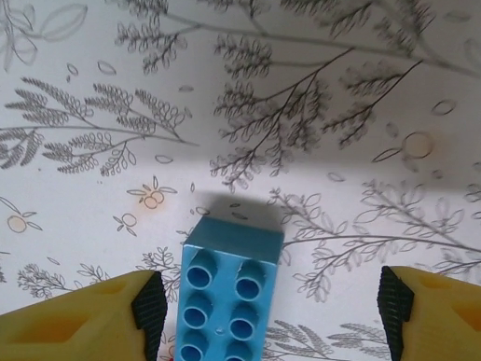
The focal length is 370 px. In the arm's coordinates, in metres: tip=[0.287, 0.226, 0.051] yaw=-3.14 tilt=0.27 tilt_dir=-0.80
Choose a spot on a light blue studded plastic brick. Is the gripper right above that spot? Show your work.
Light blue studded plastic brick: pixel (229, 297)
Spot straight below the gripper: (290, 220)
Gap right in the image ~ -0.018 m
Gap up in the image ~ -0.020 m
Image right, in the arm's axes = (cos(yaw), sin(yaw)) = (cos(-3.14), sin(-3.14)) = (-1.000, -0.002)
Image up, in the arm's axes = (-sin(yaw), cos(yaw)) = (0.002, -1.000)
Move = gap right * image right + gap up * image up = -0.018 * (-1.000, -0.002) + (-0.020) * (0.002, -1.000) = (0.018, 0.020) m
Target = tip + move = (0.287, 0.226) + (0.018, 0.020) = (0.305, 0.246) m
Distance to move = sqrt(0.018**2 + 0.020**2) = 0.027 m
Lined up (within 0.02 m)? 0.027 >= 0.02, so no
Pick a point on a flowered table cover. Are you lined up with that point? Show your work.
Flowered table cover: pixel (339, 62)
Spot straight below the gripper: (290, 220)
Gap right in the image ~ 0.016 m
Gap up in the image ~ 0.054 m
Image right, in the arm's axes = (cos(yaw), sin(yaw)) = (cos(-3.14), sin(-3.14)) = (-1.000, -0.002)
Image up, in the arm's axes = (-sin(yaw), cos(yaw)) = (0.002, -1.000)
Move = gap right * image right + gap up * image up = 0.016 * (-1.000, -0.002) + 0.054 * (0.002, -1.000) = (-0.016, -0.054) m
Target = tip + move = (0.287, 0.226) + (-0.016, -0.054) = (0.271, 0.172) m
Distance to move = sqrt((-0.016)**2 + (-0.054)**2) = 0.056 m
Lined up (within 0.02 m)? 0.056 >= 0.02, so no
